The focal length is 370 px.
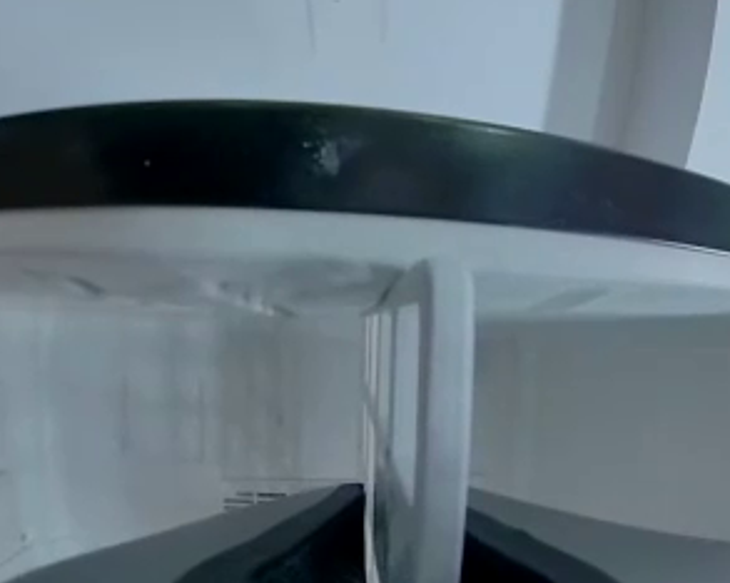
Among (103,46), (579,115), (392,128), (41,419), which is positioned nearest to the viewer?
(392,128)

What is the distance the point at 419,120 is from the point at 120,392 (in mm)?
275

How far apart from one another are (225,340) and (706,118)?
2.024 ft

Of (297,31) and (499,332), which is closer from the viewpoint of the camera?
(499,332)

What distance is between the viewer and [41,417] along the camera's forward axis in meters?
0.22

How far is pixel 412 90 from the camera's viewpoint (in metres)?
0.49

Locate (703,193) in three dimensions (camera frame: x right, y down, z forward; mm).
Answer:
(80, -24, 70)

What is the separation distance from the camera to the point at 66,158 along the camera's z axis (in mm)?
55

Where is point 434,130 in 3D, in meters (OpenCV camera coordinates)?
(0.012, -0.028, 0.063)

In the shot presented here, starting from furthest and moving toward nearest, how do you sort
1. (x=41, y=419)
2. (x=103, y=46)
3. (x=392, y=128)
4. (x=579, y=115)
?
(x=579, y=115) > (x=103, y=46) > (x=41, y=419) > (x=392, y=128)

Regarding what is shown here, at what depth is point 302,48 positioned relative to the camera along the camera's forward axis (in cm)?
45.4

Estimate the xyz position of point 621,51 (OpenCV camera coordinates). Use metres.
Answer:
(0.394, -0.380, 0.459)

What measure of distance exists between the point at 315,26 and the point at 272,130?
0.51 m

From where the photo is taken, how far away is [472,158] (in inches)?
2.47

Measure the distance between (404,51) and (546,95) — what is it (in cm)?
22.2

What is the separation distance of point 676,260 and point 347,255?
7.2cm

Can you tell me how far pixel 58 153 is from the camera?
5.5 centimetres

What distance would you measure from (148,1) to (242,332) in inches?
19.68

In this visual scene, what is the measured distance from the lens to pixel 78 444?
9.05 inches

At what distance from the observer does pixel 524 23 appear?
44.6cm

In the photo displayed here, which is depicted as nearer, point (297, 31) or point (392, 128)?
point (392, 128)

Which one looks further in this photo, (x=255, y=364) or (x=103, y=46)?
(x=103, y=46)

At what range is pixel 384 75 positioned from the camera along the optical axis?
47.7 centimetres
